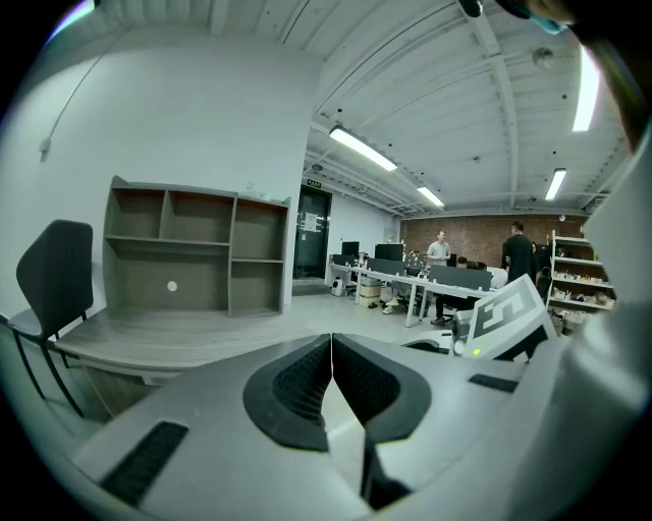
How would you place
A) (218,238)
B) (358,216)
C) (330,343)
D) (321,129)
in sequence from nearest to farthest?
1. (330,343)
2. (218,238)
3. (321,129)
4. (358,216)

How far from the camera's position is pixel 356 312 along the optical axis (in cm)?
261.4

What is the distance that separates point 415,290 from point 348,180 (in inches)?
109.63

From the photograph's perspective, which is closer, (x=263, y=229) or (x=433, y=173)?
(x=263, y=229)

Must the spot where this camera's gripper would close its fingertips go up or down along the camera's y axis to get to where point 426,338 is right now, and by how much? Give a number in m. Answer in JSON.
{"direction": "down", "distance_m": 0.044}

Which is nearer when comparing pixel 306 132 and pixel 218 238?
pixel 218 238

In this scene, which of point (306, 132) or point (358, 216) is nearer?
point (306, 132)

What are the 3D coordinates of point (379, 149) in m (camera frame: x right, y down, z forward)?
(0.881, -1.852, 2.172)

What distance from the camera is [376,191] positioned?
3.77 metres

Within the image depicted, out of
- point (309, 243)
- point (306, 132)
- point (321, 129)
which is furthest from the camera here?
point (309, 243)

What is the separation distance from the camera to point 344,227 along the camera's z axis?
13.410ft

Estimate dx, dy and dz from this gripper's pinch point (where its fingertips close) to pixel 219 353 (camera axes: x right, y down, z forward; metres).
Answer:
(-0.340, 0.239, 0.264)

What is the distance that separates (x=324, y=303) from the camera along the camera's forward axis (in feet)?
9.82

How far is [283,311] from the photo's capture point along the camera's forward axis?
75.9 cm

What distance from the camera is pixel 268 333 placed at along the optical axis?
55.2 centimetres

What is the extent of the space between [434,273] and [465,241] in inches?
118.11

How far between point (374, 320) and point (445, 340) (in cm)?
245.3

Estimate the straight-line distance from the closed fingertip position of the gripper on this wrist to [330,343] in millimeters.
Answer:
12

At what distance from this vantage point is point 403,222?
16.405 feet

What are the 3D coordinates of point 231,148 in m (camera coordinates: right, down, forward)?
(-0.500, -0.589, 0.628)

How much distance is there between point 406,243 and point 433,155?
3312 mm

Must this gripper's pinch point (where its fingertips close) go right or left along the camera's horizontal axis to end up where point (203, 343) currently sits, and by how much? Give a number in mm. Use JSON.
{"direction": "left", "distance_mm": 424}

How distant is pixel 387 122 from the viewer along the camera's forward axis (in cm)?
157.4

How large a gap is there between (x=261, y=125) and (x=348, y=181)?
3085 millimetres

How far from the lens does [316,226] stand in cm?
387.3

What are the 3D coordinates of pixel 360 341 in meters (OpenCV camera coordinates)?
(0.022, 0.053, 0.091)

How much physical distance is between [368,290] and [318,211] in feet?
7.62
